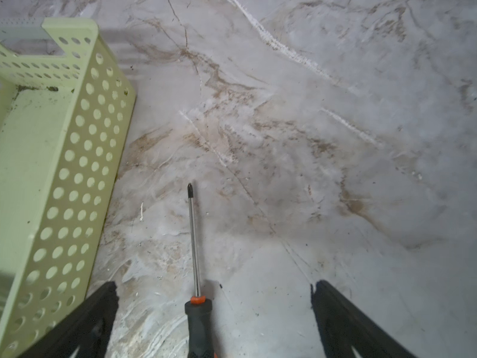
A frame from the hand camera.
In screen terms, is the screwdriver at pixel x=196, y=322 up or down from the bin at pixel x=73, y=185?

down

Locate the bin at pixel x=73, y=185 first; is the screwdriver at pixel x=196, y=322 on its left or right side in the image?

right

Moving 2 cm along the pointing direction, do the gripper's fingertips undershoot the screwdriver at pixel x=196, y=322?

Yes

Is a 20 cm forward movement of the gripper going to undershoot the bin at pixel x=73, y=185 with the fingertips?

No

